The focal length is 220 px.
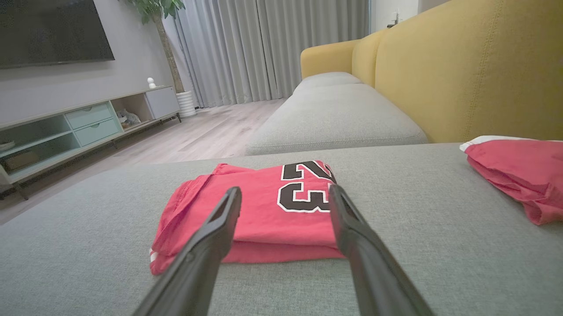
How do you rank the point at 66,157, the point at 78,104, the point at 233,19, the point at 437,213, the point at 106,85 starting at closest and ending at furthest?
1. the point at 437,213
2. the point at 66,157
3. the point at 78,104
4. the point at 106,85
5. the point at 233,19

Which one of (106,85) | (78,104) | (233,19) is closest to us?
(78,104)

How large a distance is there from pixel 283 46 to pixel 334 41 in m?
0.761

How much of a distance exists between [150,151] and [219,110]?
167.2cm

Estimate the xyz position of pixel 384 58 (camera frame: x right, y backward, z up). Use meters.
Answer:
(0.565, -1.178, 0.647)

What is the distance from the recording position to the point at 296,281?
7.58 inches

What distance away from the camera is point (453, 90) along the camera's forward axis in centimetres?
53.3

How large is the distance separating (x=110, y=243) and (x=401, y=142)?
2.109 ft

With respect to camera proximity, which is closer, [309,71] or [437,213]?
[437,213]

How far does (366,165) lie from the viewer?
1.160 ft

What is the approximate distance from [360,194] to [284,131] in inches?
17.59

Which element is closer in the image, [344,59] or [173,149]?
[173,149]

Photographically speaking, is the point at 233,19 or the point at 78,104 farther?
the point at 233,19

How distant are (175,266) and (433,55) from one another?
0.839 m

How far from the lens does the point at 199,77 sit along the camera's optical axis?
3709 millimetres

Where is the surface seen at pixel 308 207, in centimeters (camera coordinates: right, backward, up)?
(2.8, -22.7, -3.4)

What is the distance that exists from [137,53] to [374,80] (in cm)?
288.6

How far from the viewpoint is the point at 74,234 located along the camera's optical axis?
0.303 m

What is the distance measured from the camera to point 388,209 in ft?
0.827

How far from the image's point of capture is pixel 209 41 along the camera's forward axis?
341.9cm

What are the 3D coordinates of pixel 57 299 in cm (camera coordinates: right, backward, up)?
(-23.6, -21.4, -13.1)

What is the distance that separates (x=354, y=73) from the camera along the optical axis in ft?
7.144

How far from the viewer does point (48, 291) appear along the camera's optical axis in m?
0.224
